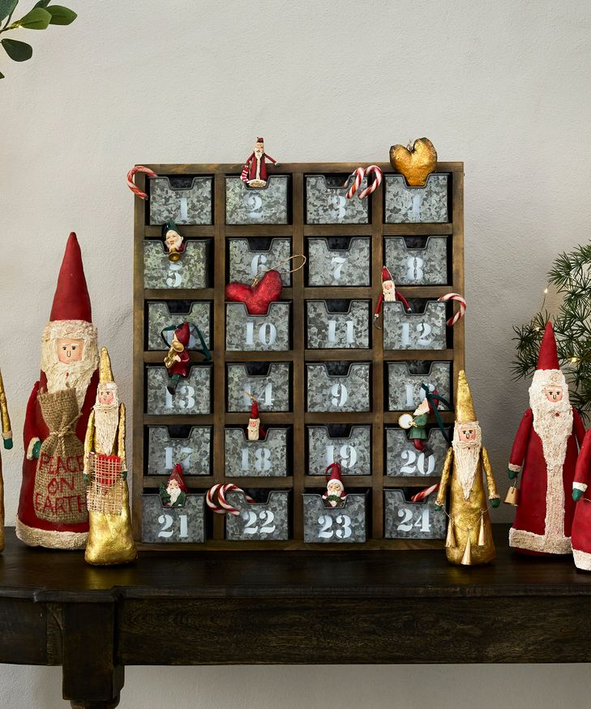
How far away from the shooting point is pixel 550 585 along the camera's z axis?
1060 mm

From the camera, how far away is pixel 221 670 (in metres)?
1.56

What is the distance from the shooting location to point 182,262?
1.32 meters

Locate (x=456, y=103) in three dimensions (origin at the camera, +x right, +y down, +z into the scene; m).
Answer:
(0.34, -0.53, 1.58)

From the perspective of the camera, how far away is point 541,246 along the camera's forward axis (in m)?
1.57

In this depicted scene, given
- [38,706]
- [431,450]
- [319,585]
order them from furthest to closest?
[38,706] → [431,450] → [319,585]

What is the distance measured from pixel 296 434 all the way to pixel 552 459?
433 millimetres

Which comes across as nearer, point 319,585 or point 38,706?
point 319,585

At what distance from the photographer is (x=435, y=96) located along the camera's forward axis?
1.58m

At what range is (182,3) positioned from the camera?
5.24ft

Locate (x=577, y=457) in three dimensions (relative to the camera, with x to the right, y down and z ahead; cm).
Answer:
(46, 17, 122)

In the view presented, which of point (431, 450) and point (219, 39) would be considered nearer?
point (431, 450)

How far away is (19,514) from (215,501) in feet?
1.16

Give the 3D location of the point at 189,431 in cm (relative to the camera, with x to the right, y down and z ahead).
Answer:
(-19, 14, 135)

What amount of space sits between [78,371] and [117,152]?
546mm

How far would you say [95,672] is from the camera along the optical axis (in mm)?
1031

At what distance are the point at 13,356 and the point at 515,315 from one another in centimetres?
107

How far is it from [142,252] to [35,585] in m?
0.58

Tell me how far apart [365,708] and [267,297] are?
90 cm

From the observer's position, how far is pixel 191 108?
159 centimetres

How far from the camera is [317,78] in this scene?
5.21ft

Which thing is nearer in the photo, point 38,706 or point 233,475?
point 233,475

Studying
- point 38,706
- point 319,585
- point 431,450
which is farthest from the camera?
point 38,706
